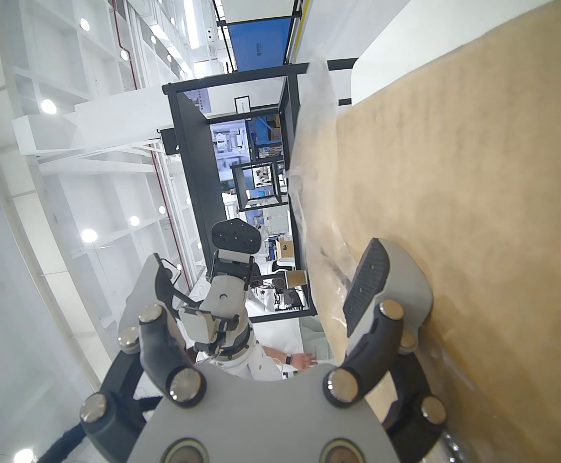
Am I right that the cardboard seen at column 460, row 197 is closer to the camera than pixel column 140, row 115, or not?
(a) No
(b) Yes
(b)
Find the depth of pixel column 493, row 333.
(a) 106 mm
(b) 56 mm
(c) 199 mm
(b)
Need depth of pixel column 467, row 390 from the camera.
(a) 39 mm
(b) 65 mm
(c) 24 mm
(b)
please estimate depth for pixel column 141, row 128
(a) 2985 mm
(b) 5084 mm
(a)
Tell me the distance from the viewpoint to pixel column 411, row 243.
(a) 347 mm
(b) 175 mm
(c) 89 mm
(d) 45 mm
(c)
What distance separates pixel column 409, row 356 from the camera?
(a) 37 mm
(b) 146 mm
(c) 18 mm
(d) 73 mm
(d)
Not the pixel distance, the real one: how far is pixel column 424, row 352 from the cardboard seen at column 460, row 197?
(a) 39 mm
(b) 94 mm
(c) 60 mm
(c)
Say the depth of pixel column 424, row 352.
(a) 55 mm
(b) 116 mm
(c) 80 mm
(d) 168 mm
(c)
